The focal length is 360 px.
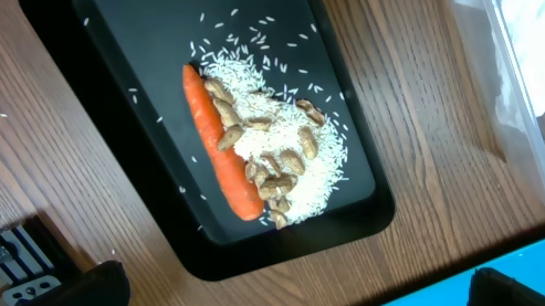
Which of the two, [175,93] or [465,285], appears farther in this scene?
[465,285]

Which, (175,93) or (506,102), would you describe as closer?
(506,102)

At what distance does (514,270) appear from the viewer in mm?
314

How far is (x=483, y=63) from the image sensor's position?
0.247m

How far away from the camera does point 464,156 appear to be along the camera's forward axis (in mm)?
284

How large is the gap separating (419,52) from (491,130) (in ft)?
0.290

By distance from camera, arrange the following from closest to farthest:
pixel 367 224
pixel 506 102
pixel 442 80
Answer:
pixel 506 102 < pixel 442 80 < pixel 367 224

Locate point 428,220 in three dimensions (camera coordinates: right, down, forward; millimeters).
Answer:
(139, 60, 309)

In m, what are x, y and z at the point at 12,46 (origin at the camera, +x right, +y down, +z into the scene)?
(-0.205, -0.084, 0.299)

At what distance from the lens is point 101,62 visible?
291mm

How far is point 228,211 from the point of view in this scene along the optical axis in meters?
0.328

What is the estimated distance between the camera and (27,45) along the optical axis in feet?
0.975

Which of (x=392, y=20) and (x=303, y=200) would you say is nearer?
(x=392, y=20)

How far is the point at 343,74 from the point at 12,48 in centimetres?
26.2

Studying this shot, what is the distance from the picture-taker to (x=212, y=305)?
374 millimetres

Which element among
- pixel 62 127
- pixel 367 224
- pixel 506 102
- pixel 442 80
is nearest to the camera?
pixel 506 102

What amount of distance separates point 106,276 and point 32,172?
30.9cm

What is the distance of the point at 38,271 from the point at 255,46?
0.295 m

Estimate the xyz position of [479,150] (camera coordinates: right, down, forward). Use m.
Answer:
(0.170, -0.002, 0.281)

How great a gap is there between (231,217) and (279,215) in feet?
0.147

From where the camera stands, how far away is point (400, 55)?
263 millimetres

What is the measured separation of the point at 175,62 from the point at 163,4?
4.2 centimetres

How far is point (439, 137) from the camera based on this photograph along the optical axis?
28.2cm
